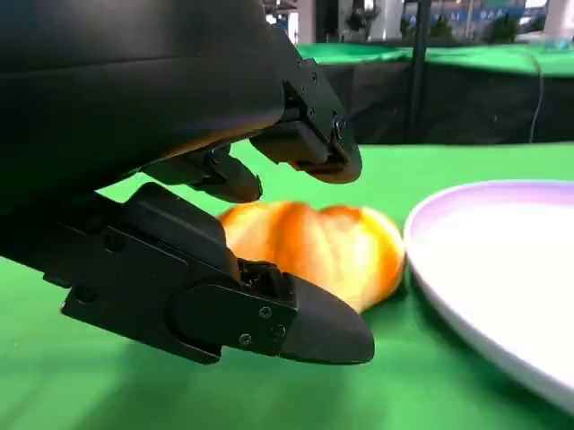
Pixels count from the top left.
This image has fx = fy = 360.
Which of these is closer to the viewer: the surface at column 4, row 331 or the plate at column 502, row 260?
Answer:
The surface at column 4, row 331, it seems.
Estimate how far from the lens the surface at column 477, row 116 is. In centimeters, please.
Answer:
71.5 centimeters from the camera.
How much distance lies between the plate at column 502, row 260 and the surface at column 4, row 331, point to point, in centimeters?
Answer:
Approximately 25.2 centimeters.
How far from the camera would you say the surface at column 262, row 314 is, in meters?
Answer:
The surface at column 262, row 314 sits about 0.085 meters away.
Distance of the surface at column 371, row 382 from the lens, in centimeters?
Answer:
Its depth is about 12.8 centimeters.
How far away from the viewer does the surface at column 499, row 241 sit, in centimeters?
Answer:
It's about 20.7 centimeters away.
